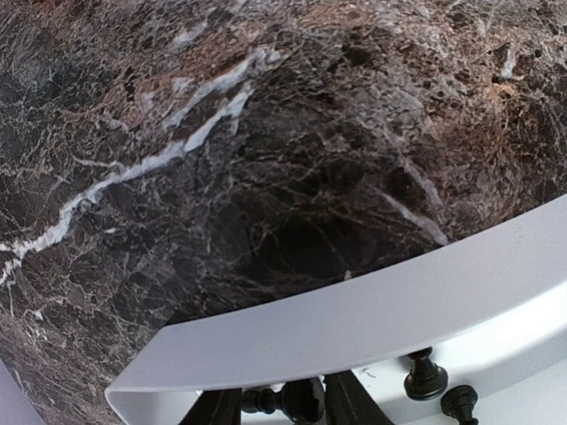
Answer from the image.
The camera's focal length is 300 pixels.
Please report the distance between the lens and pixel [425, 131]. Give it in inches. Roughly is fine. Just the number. 3
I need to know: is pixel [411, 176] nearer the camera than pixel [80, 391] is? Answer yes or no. yes
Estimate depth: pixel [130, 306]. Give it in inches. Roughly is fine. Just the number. 4
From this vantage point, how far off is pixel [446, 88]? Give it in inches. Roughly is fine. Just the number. 3
